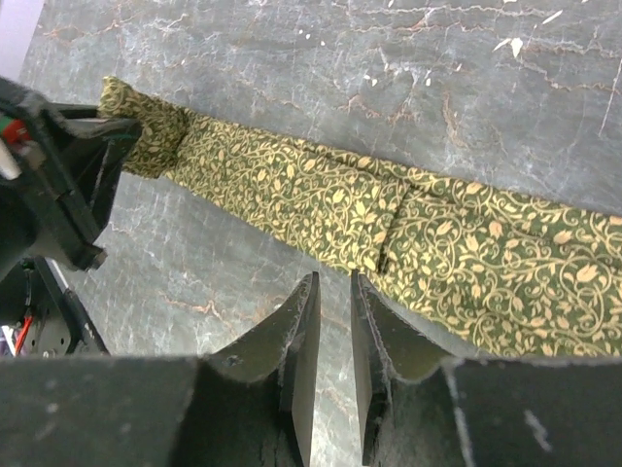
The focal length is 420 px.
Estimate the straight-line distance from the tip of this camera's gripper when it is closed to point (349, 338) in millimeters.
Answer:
84

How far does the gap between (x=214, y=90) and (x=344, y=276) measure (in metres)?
0.171

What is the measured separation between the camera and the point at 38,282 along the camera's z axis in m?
0.419

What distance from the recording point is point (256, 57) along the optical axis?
28.2 cm

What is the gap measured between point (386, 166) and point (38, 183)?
0.489 feet

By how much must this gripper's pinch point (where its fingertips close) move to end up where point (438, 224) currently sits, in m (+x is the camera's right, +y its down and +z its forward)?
(0.050, -0.021, 0.038)

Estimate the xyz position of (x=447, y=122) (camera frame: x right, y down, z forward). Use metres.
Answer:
(0.066, -0.054, 0.199)

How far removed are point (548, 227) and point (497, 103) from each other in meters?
0.062

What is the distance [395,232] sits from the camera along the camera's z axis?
0.650 ft

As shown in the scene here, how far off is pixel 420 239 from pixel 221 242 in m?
0.147

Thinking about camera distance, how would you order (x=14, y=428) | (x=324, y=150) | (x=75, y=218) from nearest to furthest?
(x=14, y=428) < (x=75, y=218) < (x=324, y=150)

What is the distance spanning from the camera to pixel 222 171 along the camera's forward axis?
0.276 m

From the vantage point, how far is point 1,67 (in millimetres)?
567

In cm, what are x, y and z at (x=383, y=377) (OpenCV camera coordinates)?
(1.1, 2.1, 6.2)

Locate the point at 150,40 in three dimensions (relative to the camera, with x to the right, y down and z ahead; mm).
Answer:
(-133, -161, 359)

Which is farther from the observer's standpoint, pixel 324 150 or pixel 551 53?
pixel 324 150

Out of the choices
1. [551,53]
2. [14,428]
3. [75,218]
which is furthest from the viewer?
[75,218]

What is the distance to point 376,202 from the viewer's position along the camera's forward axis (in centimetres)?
20.3

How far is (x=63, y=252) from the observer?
0.200m

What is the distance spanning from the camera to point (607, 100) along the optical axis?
160mm

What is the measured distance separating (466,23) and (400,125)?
5.7cm

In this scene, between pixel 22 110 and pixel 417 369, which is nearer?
pixel 417 369

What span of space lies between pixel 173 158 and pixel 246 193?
77 mm

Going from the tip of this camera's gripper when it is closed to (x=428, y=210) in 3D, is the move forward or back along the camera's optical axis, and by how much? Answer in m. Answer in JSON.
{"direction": "forward", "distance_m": 0.042}

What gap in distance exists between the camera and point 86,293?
386 mm

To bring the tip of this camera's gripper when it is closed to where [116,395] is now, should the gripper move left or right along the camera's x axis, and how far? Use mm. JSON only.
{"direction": "left", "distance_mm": 24}

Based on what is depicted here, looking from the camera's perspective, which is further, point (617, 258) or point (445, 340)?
point (445, 340)
